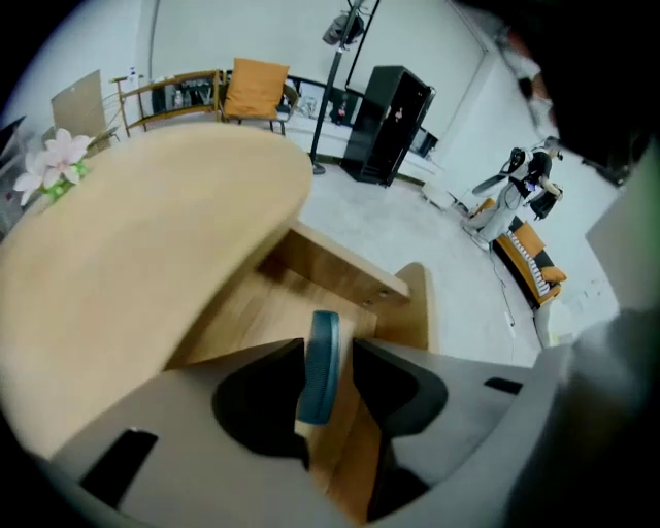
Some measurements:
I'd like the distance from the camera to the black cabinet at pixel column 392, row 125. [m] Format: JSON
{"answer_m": 1.07}
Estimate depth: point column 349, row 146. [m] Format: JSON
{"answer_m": 1.33}
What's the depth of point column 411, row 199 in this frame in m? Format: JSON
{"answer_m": 1.57}
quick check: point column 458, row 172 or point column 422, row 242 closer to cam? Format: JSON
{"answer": "point column 422, row 242"}
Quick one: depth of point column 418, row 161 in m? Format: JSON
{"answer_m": 1.78}
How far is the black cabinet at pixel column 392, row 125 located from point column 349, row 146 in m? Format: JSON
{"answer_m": 0.46}
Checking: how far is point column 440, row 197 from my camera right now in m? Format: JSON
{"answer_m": 1.64}
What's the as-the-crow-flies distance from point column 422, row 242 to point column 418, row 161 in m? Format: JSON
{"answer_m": 1.57}
